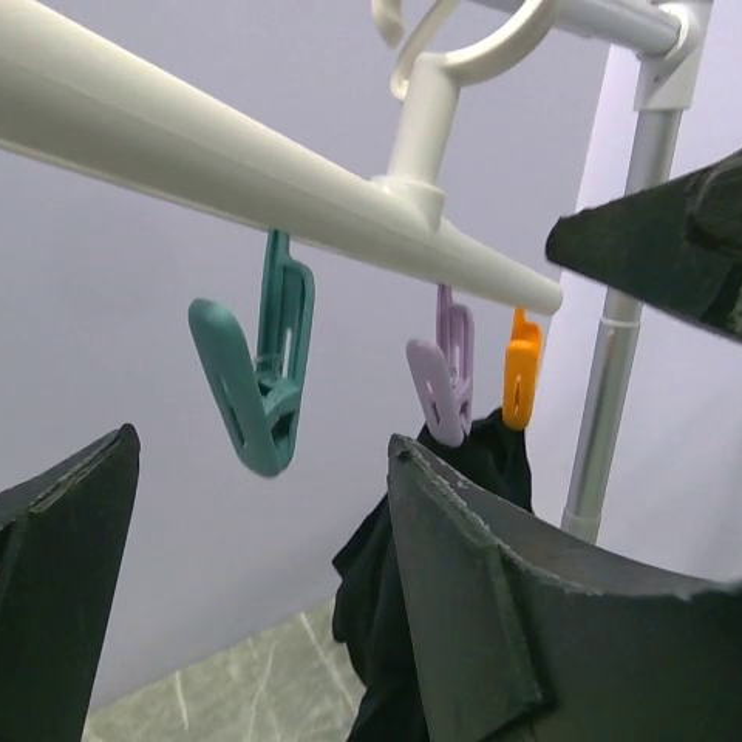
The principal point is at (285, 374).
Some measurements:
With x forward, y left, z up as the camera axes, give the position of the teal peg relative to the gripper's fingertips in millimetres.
0, 1, 15
